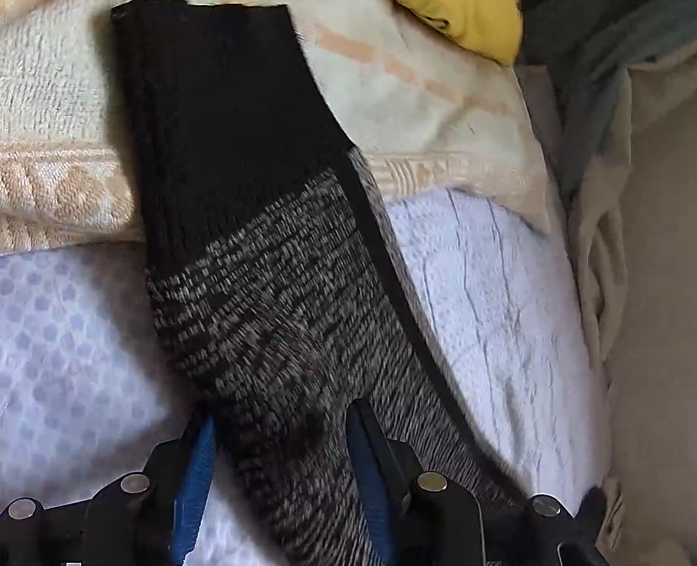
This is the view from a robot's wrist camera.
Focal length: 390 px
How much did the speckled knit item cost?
The photo can't tell us its price.
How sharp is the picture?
It is somewhat soft, with some blur on the knit fabric.
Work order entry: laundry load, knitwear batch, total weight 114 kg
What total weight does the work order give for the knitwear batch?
114 kg
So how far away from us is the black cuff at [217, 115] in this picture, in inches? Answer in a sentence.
By my estimate, the black cuff at [217, 115] is 4.4 inches from the camera.
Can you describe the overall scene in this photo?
A dark speckled knit garment with a solid black cuff lies across pale, patterned fabrics. Two dark gripper fingers with blue inner pads reach in from the bottom edge. A bit of something yellow shows at the top, and beige and grey-green fabric lies along the right side.
